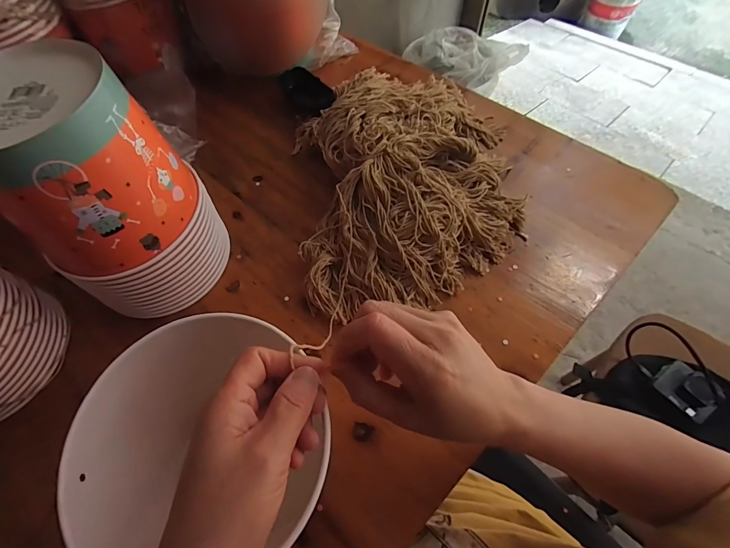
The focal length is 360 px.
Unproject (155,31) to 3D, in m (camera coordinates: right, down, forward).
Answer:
(-0.328, -0.378, 0.549)

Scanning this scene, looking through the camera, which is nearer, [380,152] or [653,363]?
[380,152]

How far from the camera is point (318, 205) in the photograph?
46.7 centimetres

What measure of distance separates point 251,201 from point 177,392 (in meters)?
0.29

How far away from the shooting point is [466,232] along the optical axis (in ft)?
1.37

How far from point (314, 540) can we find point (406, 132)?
17.19 inches

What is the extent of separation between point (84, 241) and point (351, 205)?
256 mm

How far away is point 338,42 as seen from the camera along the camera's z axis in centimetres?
61.8

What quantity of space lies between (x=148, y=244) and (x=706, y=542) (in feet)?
1.51

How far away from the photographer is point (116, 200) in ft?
0.91

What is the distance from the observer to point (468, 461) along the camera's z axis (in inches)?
12.84

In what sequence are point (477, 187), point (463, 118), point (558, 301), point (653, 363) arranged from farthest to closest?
point (653, 363) > point (463, 118) > point (477, 187) > point (558, 301)

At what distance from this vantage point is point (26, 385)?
34.7cm

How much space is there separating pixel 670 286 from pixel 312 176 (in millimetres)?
1186

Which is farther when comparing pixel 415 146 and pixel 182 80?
pixel 182 80

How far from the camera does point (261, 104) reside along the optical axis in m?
0.57

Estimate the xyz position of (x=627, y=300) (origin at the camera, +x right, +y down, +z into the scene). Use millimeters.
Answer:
(792, 81, 1170)

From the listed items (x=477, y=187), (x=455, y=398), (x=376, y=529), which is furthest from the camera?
(x=477, y=187)

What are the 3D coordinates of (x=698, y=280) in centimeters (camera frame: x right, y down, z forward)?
(97.1, 1.8, 114.7)

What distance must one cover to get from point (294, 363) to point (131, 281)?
227 mm

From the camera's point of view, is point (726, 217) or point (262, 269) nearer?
point (262, 269)

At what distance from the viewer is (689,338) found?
67.5cm

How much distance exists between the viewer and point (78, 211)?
0.867 ft
